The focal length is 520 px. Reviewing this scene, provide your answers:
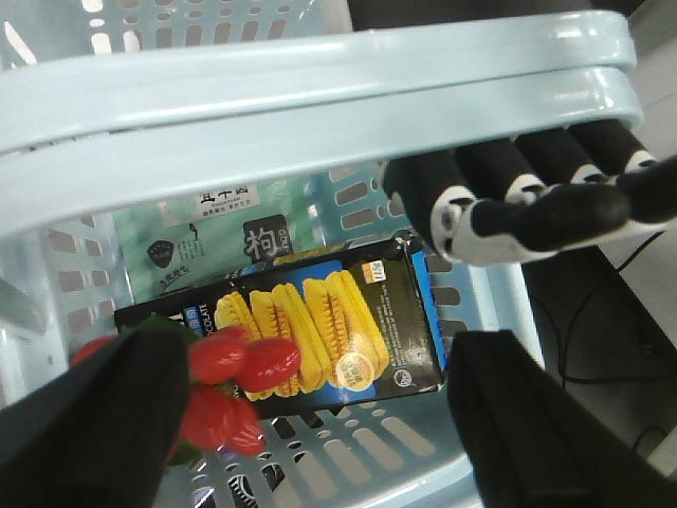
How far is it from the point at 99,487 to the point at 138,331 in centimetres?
3.9

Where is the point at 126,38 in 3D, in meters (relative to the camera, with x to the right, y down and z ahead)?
(-0.111, -0.108, 0.295)

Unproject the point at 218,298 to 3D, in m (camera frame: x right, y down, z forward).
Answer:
(-0.056, 0.036, 0.273)

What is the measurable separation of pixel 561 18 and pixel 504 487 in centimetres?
13.4

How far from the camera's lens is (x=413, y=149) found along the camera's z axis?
0.145 metres

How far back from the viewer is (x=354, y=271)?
0.272 meters

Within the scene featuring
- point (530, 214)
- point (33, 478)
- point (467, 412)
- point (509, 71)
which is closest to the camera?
point (33, 478)

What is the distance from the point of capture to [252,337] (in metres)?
0.280

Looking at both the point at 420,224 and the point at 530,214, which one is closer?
the point at 530,214

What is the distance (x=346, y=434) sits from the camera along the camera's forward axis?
29.3 centimetres

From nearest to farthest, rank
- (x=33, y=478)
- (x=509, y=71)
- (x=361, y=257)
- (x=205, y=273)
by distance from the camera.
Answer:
(x=33, y=478)
(x=509, y=71)
(x=361, y=257)
(x=205, y=273)

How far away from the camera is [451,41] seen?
14.6cm

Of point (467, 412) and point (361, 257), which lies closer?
point (467, 412)

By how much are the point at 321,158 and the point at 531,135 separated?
7.4 centimetres

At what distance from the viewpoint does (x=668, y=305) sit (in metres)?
1.000

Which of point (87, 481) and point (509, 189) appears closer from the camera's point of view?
point (87, 481)

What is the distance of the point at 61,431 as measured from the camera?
0.076 m

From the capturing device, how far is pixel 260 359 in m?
0.270

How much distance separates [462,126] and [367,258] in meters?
0.131

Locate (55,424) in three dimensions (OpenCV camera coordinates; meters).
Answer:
(-0.039, 0.028, 0.076)

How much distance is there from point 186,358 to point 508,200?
0.100m

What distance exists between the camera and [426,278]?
0.263 meters

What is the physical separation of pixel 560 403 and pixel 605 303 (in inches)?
45.04
